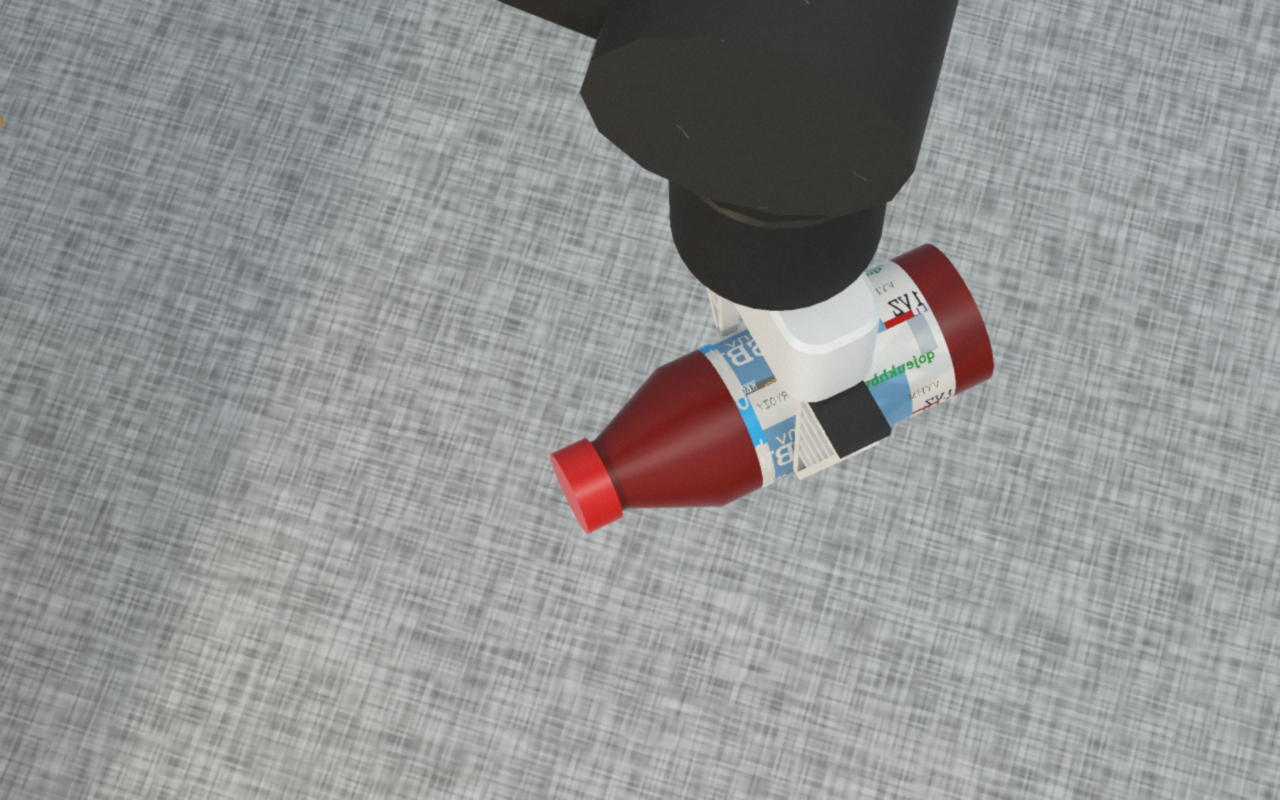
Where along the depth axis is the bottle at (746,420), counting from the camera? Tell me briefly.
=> I'd estimate 78.5 cm.
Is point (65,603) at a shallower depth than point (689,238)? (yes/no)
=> no
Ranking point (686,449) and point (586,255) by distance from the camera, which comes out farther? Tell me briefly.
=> Farther: point (586,255)
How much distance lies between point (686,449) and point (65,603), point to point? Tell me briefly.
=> ~95.5 cm
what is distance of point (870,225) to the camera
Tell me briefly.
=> It's about 64.7 cm away.
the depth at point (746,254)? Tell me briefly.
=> Maybe 64.0 cm.
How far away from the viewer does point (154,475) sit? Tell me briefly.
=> It's 167.1 cm away.
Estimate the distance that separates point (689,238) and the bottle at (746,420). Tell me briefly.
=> Around 14.0 cm, point to point.
